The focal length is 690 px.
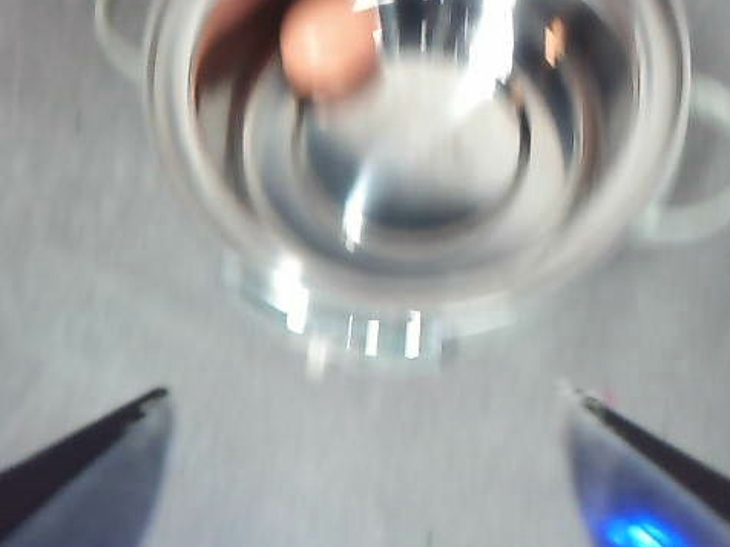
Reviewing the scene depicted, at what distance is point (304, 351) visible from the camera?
41.4 centimetres

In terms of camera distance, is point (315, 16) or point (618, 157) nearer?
point (618, 157)

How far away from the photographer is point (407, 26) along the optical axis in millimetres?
396

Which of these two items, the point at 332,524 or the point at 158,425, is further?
the point at 332,524

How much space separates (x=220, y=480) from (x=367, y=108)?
238mm

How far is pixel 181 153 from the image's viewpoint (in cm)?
30.7

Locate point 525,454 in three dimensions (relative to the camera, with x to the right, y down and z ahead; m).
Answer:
(0.092, 0.104, 0.396)

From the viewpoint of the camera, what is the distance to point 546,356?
40.5 cm

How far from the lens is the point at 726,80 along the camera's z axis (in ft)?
1.399

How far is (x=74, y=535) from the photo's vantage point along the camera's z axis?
0.304ft

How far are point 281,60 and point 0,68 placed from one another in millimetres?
204

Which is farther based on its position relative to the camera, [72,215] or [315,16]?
[72,215]

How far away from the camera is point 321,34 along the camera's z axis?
1.193 ft

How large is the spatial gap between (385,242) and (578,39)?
0.148 m

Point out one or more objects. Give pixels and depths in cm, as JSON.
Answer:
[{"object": "egg", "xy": [328, 42], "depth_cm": 36.5}]

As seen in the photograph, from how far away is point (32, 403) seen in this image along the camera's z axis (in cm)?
41.9

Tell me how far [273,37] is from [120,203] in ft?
0.480

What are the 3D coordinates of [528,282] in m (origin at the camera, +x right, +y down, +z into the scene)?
(0.067, 0.004, 0.281)
